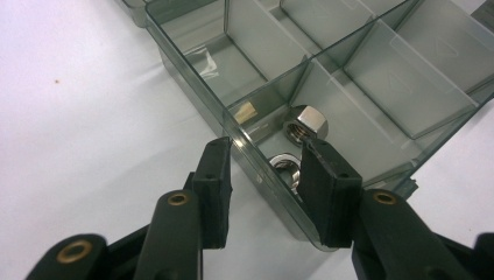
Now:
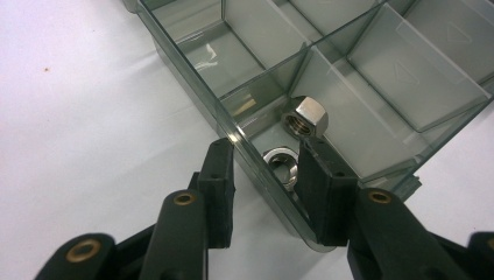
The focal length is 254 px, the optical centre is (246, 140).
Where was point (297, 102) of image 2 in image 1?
[298, 111]
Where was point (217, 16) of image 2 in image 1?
[219, 30]
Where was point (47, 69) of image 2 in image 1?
[57, 81]
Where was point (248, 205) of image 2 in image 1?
[252, 209]
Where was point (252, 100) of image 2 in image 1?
[254, 111]
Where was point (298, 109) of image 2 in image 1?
[300, 117]
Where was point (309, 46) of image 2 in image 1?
[309, 58]
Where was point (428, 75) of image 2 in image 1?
[420, 85]
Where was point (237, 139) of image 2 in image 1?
[242, 144]
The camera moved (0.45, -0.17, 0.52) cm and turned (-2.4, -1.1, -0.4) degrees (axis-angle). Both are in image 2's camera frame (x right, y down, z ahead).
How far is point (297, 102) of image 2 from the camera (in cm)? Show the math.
In image 1: (298, 111)
Lens distortion: small
Without the rotation = (298, 111) rotated by (2.4, 1.1, 0.4) degrees = (304, 100)
Disparity in x = 304 - 297 = 7 px, too small to triangulate
Estimated depth ≈ 12.3 cm
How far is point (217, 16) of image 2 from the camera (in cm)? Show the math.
In image 1: (219, 30)
Lens distortion: small
Without the rotation = (219, 30) rotated by (2.4, 1.1, 0.4) degrees = (224, 17)
Disparity in x = 224 - 217 = 7 px, too small to triangulate
Estimated depth ≈ 15.6 cm
